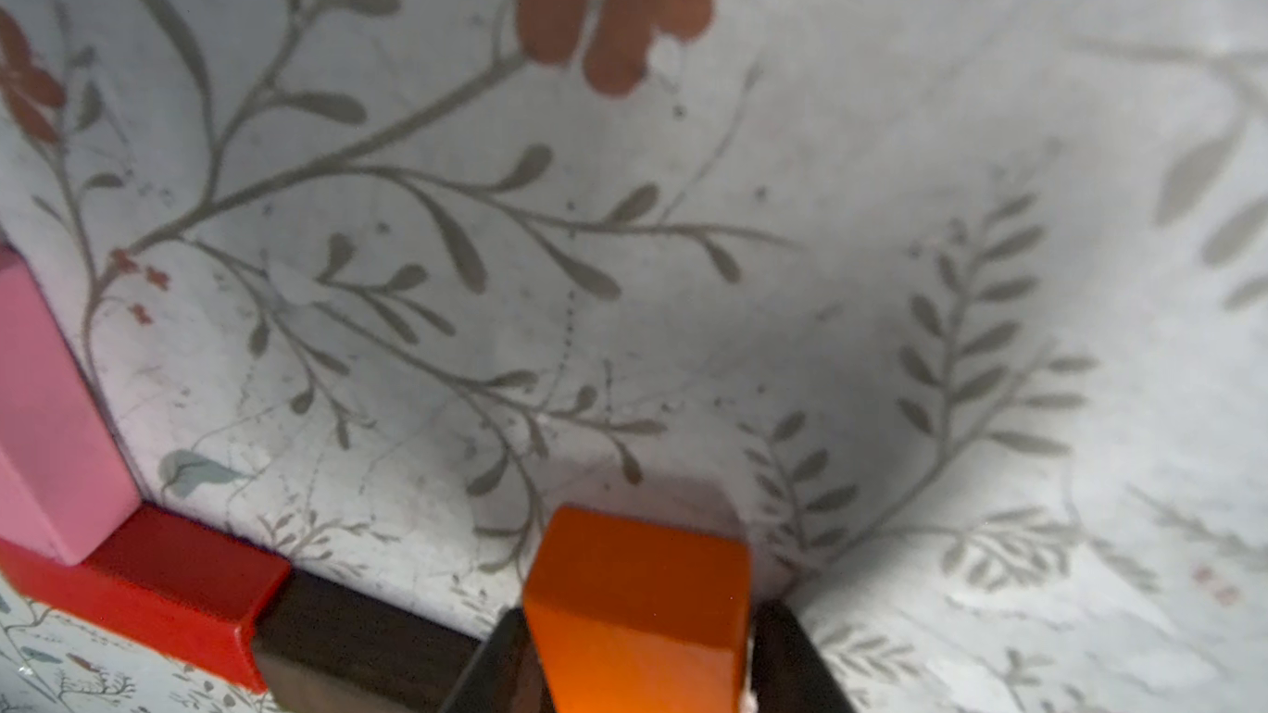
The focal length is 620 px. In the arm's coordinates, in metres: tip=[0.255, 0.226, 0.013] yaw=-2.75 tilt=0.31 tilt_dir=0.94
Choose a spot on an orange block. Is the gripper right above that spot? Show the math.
Orange block: at (645, 694)
Spot straight below the gripper: (664, 633)
Offset right in the picture ~ 0.000 m
Offset up in the picture ~ 0.000 m
Picture right, in the arm's axes = (cos(yaw), sin(yaw)) = (cos(-2.75), sin(-2.75)) = (-0.924, -0.382)
Picture up, in the arm's axes = (-sin(yaw), cos(yaw)) = (0.382, -0.924)
Move = offset right * picture right + offset up * picture up = 0.000 * (-0.924, -0.382) + 0.000 * (0.382, -0.924) = (0.000, 0.000) m
Goal = tip + move = (0.255, 0.226) + (0.000, 0.000) = (0.255, 0.226) m
Distance to move = sqrt(0.000**2 + 0.000**2) = 0.000 m
Lined up (within 0.02 m)? 0.000 < 0.02, so yes
